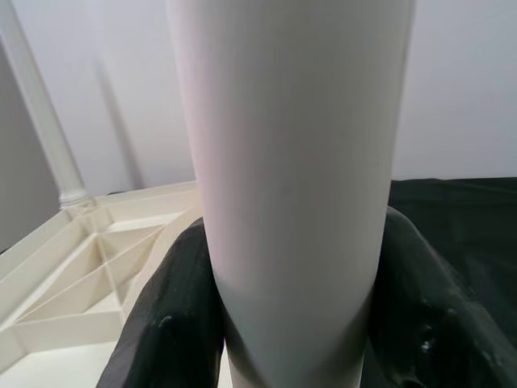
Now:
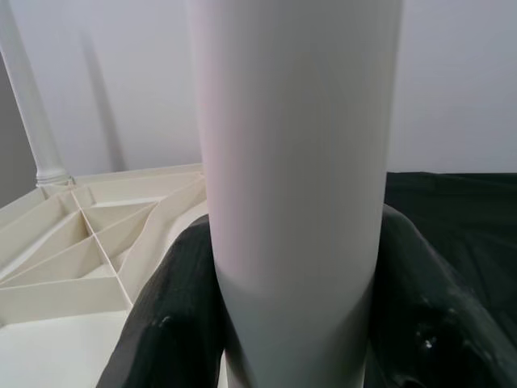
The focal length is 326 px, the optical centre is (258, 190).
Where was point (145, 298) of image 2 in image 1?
on the gripper
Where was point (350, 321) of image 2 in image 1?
on the gripper
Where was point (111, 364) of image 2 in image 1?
on the gripper
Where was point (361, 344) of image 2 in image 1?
on the gripper
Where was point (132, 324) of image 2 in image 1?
on the gripper
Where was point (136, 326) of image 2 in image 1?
on the gripper
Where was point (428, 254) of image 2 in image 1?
on the gripper
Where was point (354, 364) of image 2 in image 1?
on the gripper
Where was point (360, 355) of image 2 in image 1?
on the gripper
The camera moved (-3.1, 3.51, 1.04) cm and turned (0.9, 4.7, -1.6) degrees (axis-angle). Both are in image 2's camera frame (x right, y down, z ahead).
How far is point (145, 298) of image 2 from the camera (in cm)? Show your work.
In image 1: it moves with the camera, so can't triangulate
Depth by eye ≈ 5.8 cm
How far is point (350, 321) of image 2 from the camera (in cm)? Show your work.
In image 1: it moves with the camera, so can't triangulate
Depth by eye ≈ 6.2 cm
